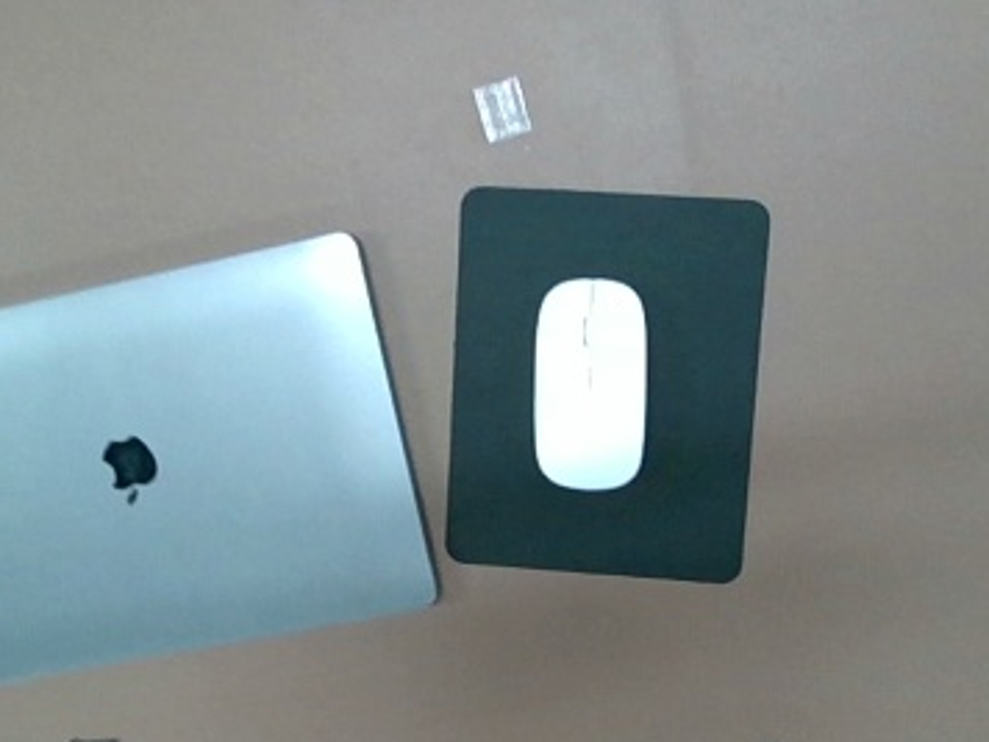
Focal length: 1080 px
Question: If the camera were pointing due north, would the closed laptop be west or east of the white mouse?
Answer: West.

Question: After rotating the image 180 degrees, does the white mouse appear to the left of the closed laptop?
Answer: Yes.

